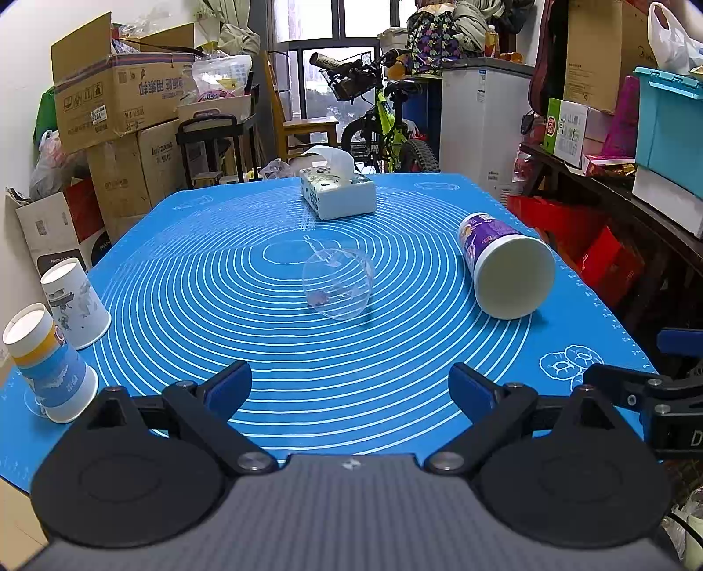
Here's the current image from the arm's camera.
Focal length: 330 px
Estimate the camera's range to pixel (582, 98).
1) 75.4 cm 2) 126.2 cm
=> 1) 75.4 cm
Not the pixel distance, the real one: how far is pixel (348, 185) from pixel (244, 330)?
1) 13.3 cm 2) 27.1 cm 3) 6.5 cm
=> 2) 27.1 cm
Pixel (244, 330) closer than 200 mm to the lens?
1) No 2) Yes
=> 1) No
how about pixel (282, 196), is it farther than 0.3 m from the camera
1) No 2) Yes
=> 2) Yes
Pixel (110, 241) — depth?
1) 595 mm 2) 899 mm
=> 2) 899 mm
